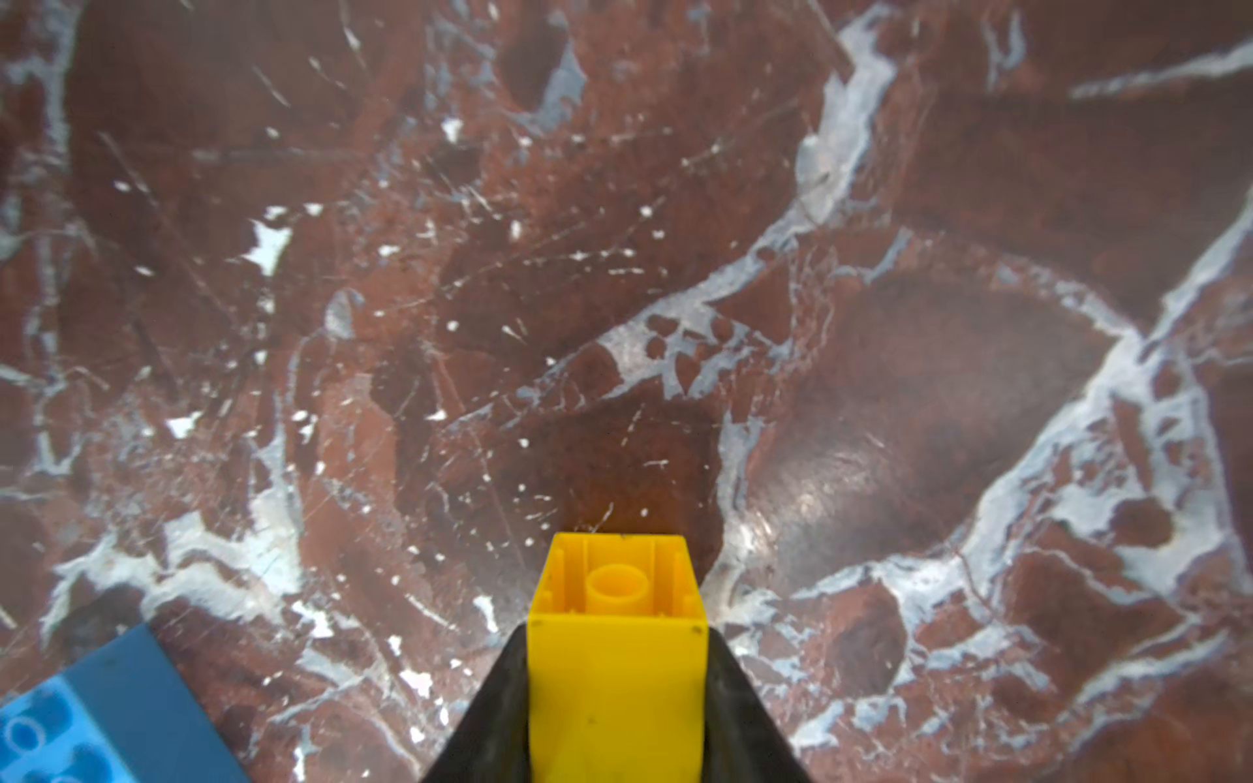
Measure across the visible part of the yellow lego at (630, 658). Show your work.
True size ≈ 3.2 cm
Edge pixels: (527, 658), (707, 658)
Apparent size = 707 − 527 = 180 px
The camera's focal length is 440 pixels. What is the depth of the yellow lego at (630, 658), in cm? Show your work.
Depth = focal length × true size / apparent size = 440 × 3.2 / 180 = 7.8 cm
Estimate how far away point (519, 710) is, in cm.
7.3
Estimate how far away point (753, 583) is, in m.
0.109
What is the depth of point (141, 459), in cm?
11.5
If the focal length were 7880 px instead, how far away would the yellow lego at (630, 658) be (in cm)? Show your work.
Depth = focal length × true size / apparent size = 7880 × 3.2 / 180 = 140.1 cm
